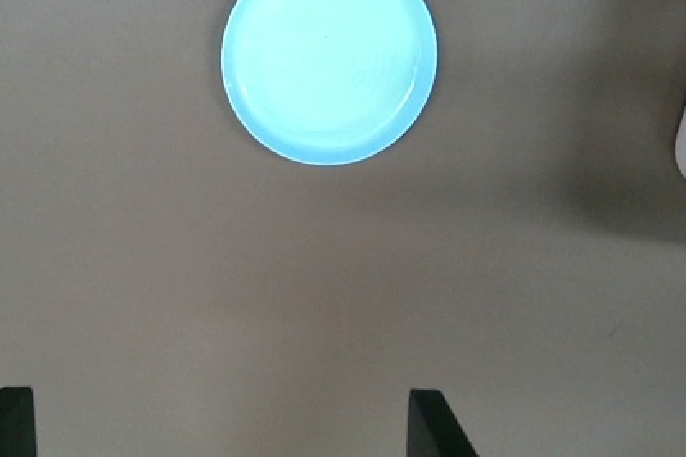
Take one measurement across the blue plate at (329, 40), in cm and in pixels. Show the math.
Physical span: about 18.5 cm
Edge pixels: (221, 56), (436, 56)
Apparent span = 436 - 221 = 215 px
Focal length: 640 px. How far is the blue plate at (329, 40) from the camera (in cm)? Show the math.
Distance = focal length * physical span / apparent span = 640 * 18.5 / 215 = 55.1 cm
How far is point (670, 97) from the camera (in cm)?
55.8
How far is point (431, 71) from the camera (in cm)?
54.6
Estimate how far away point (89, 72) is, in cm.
57.6
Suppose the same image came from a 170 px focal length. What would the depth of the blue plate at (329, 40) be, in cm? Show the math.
Distance = focal length * physical span / apparent span = 170 * 18.5 / 215 = 14.6 cm
